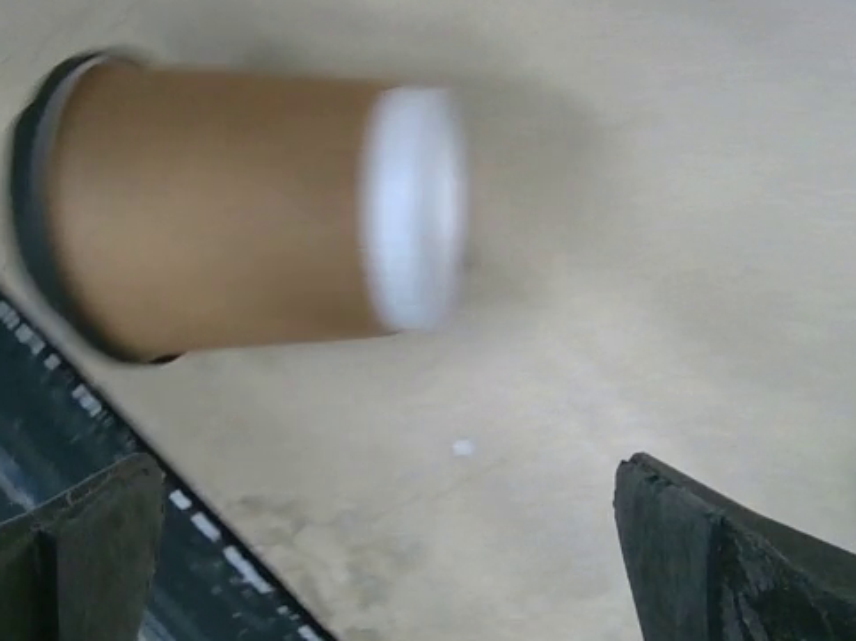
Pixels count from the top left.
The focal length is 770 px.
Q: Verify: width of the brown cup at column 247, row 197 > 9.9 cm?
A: Nope.
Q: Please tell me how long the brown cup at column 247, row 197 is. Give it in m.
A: 0.105 m.
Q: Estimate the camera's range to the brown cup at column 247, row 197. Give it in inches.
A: 7.0 in.
